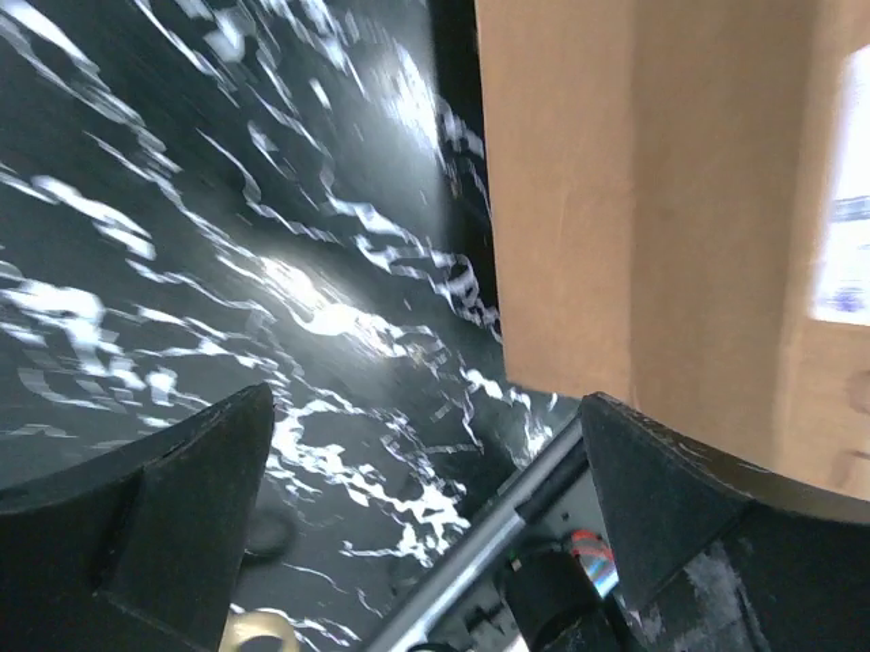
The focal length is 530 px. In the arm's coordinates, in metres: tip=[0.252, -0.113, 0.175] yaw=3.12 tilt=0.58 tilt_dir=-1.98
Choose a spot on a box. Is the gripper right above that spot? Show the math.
Box: pixel (681, 204)
Spot straight below the gripper: (362, 269)
Offset right in the image ≈ 0.101 m
Offset up in the image ≈ 0.049 m
Image right, in the arm's axes = (cos(yaw), sin(yaw)) = (cos(3.12), sin(3.12)) = (-1.000, 0.022)
Image up, in the arm's axes = (-sin(yaw), cos(yaw)) = (-0.022, -1.000)
Move = offset right · image right + offset up · image up = 0.101 · (-1.000, 0.022) + 0.049 · (-0.022, -1.000) = (-0.102, -0.047) m
Goal = tip + move = (0.252, -0.113) + (-0.102, -0.047) = (0.150, -0.160) m
Length of the move = √((-0.102)² + (-0.047)²) = 0.112 m
Lined up (within 0.02 m)? 0.112 ≥ 0.02, so no
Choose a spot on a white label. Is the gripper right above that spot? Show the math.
White label: pixel (844, 264)
Spot straight below the gripper: (362, 269)
Offset right in the image ≈ 0.118 m
Offset up in the image ≈ 0.039 m
Image right, in the arm's axes = (cos(yaw), sin(yaw)) = (cos(3.12), sin(3.12)) = (-1.000, 0.022)
Image up, in the arm's axes = (-sin(yaw), cos(yaw)) = (-0.022, -1.000)
Move = offset right · image right + offset up · image up = 0.118 · (-1.000, 0.022) + 0.039 · (-0.022, -1.000) = (-0.119, -0.036) m
Goal = tip + move = (0.252, -0.113) + (-0.119, -0.036) = (0.133, -0.149) m
Length of the move = √((-0.119)² + (-0.036)²) = 0.124 m
Lined up (within 0.02 m)? 0.124 ≥ 0.02, so no
